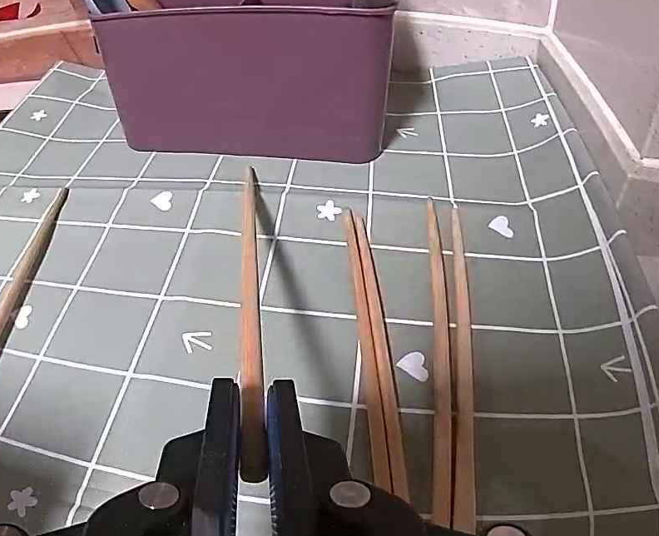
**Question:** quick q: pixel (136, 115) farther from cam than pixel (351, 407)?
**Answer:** yes

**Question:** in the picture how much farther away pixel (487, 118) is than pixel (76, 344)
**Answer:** The front-to-back separation from pixel (76, 344) back to pixel (487, 118) is 13.2 centimetres.

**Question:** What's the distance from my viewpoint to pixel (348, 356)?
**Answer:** Along the camera's viewing axis, pixel (348, 356) is 22.3 centimetres out.

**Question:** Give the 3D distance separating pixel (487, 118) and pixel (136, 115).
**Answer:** The segment joining pixel (487, 118) and pixel (136, 115) has a length of 24.8 centimetres.

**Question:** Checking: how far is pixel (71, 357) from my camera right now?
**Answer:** Looking through the camera, pixel (71, 357) is about 21.5 centimetres away.

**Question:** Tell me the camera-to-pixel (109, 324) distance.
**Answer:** Seen from the camera, pixel (109, 324) lies at a depth of 23.0 centimetres.

